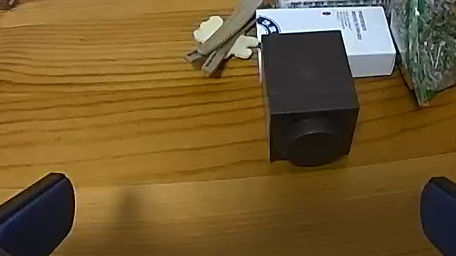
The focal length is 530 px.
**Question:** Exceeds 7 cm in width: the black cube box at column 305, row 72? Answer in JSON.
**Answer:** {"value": false}

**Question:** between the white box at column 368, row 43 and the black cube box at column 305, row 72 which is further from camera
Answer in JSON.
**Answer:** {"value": "white box"}

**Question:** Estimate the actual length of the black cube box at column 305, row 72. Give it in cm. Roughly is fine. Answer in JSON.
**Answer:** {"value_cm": 5}

